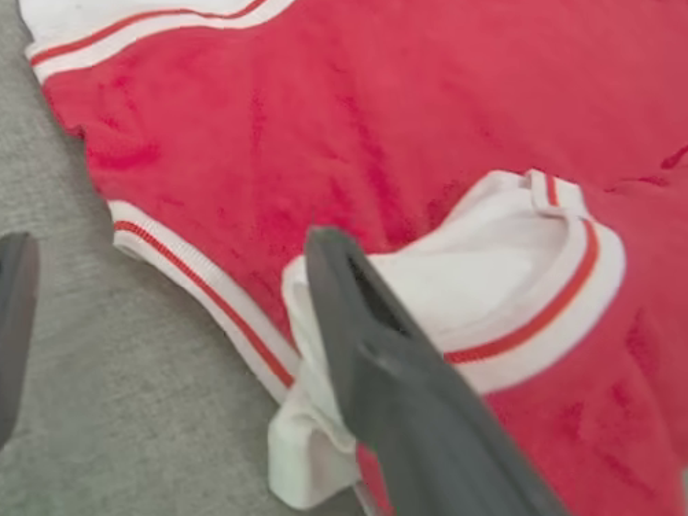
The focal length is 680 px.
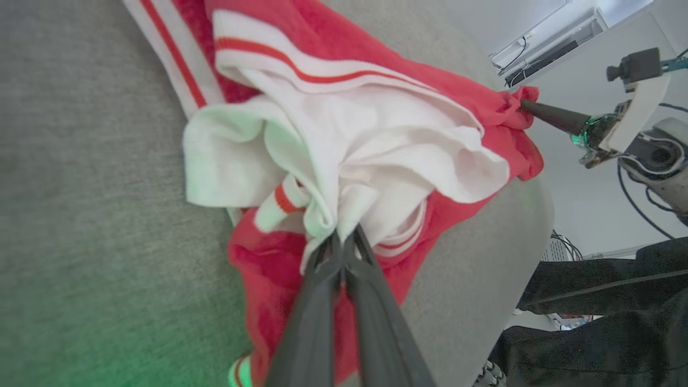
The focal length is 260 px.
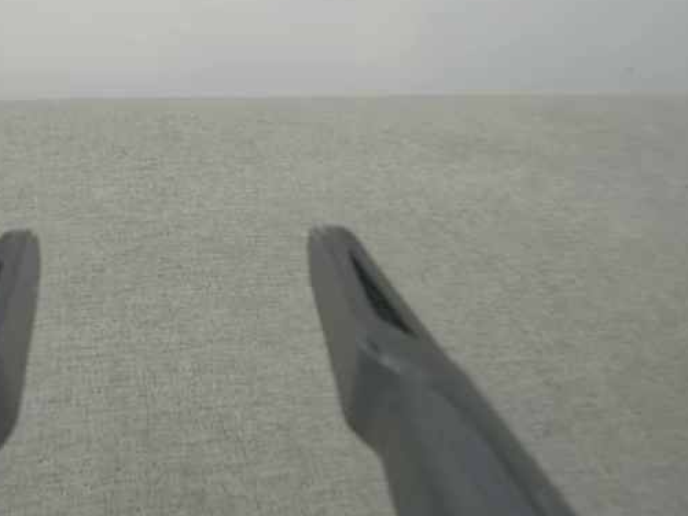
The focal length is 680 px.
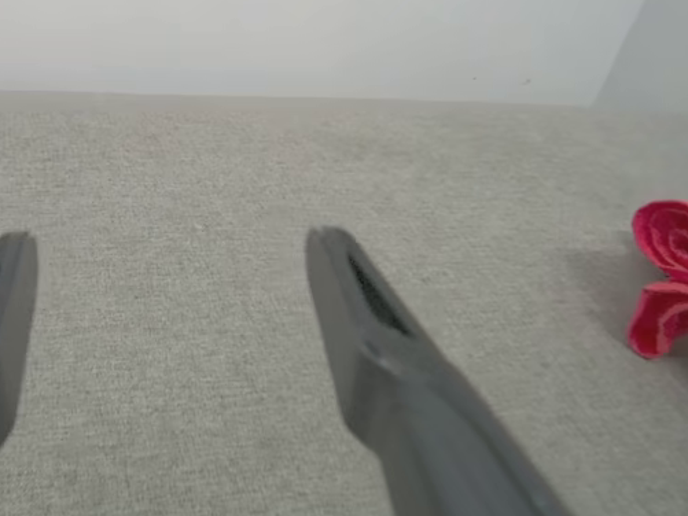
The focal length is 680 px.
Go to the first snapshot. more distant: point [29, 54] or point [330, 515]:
point [29, 54]
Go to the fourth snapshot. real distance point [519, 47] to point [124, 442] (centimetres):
66.6
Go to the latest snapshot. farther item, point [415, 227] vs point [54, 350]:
point [415, 227]
